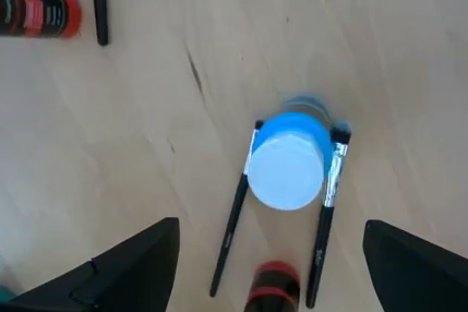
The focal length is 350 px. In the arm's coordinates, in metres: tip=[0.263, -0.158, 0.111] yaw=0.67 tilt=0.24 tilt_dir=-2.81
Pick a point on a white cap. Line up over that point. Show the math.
White cap: pixel (286, 164)
Going straight down, the gripper lands at: (278, 210)
Offset right in the image ≈ 0.002 m
Offset up in the image ≈ 0.017 m
Image right, in the arm's axes = (cos(yaw), sin(yaw)) = (cos(0.67), sin(0.67)) = (0.784, 0.621)
Image up, in the arm's axes = (-sin(yaw), cos(yaw)) = (-0.621, 0.784)
Move = offset right × image right + offset up × image up = 0.002 × (0.784, 0.621) + 0.017 × (-0.621, 0.784) = (-0.009, 0.015) m
Target = tip + move = (0.263, -0.158) + (-0.009, 0.015) = (0.254, -0.143) m
Distance to move = √((-0.009)² + 0.015²) = 0.017 m
Lined up before moving (within 0.02 m)? 0.017 < 0.02, so yes
